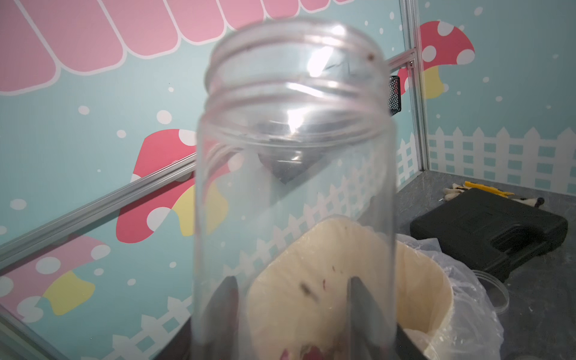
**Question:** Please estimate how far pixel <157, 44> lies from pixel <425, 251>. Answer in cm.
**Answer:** 57

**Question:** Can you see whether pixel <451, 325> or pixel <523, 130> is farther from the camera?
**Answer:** pixel <523, 130>

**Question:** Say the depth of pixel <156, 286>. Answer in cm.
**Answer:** 48

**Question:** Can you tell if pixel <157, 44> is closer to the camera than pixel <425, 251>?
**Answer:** no

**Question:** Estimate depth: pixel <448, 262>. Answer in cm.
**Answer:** 22

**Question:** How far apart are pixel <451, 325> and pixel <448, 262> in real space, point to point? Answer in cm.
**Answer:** 6

